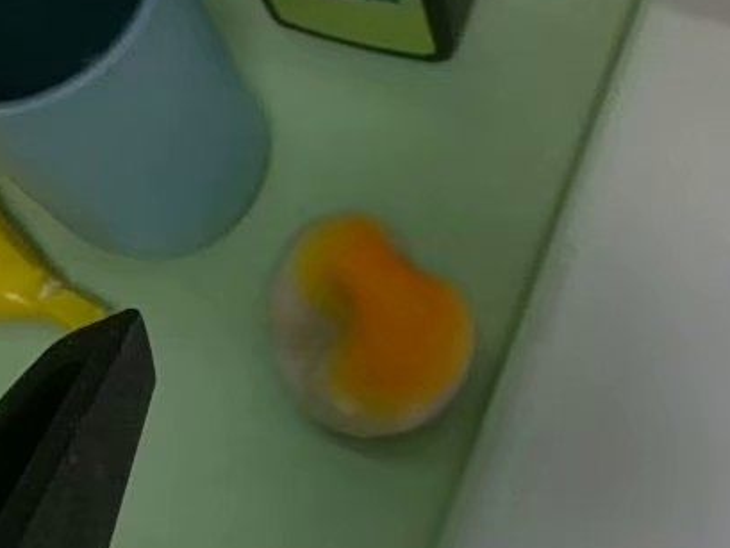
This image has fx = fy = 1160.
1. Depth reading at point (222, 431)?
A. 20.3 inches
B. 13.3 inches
B
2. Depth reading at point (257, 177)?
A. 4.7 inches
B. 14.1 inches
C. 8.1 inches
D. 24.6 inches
B
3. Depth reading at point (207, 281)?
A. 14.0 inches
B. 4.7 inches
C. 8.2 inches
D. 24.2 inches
A
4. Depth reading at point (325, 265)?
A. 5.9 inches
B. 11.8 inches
B
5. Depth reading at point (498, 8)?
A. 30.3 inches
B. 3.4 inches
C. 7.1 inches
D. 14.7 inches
D
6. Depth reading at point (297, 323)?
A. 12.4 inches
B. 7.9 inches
A
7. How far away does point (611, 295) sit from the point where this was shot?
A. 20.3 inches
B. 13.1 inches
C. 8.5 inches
B
